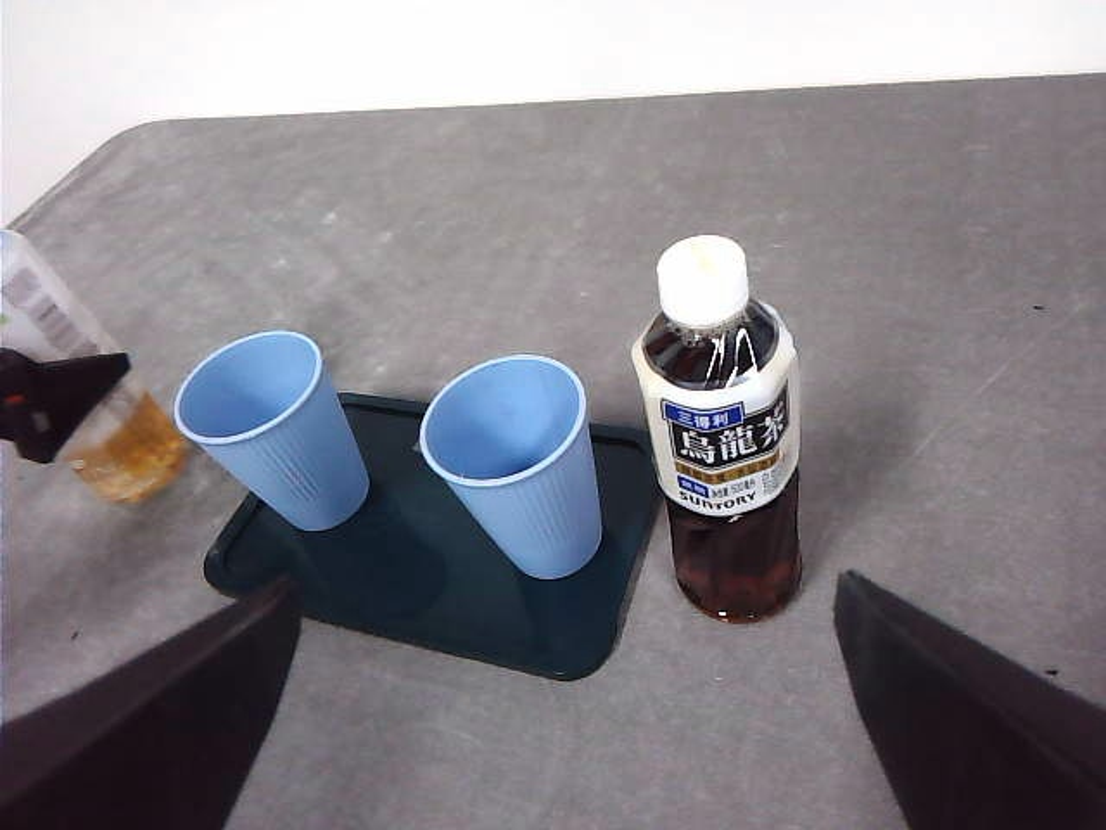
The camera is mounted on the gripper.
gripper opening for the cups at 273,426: 8 centimetres.
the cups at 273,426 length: 12 centimetres.
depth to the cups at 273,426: 41 centimetres.
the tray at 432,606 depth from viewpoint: 43 centimetres.
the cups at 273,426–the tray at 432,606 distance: 13 centimetres.
